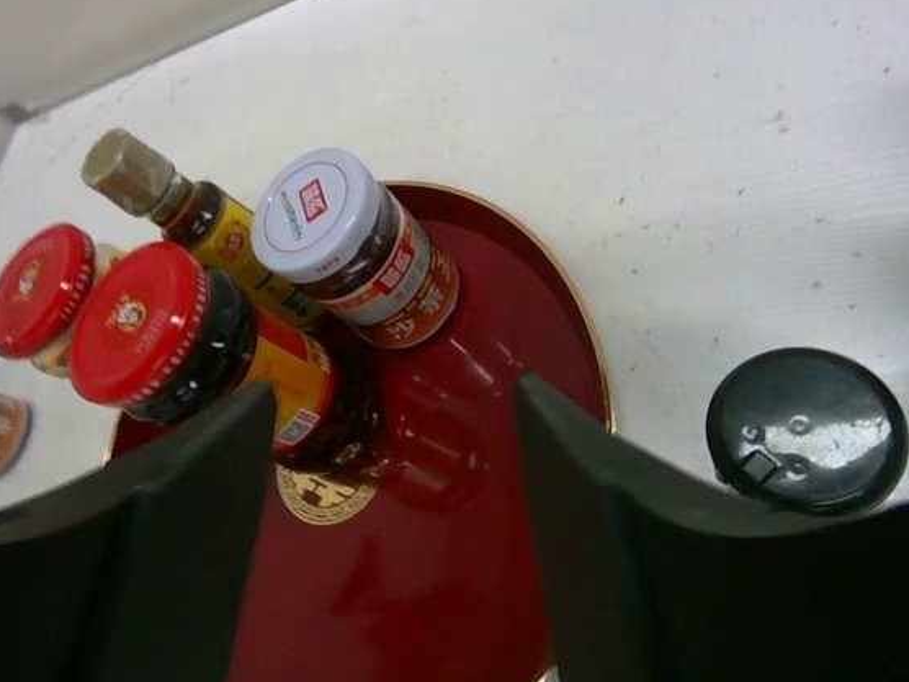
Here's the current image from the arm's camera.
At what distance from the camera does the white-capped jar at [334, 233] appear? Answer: That's 26.2 cm.
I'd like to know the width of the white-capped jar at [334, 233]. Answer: 5.7 cm wide.
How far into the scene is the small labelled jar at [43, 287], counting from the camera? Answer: Approximately 27.7 cm.
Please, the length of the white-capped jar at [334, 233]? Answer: I'd guess 10.7 cm.
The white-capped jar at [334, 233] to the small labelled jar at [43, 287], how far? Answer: I get 13.1 cm.
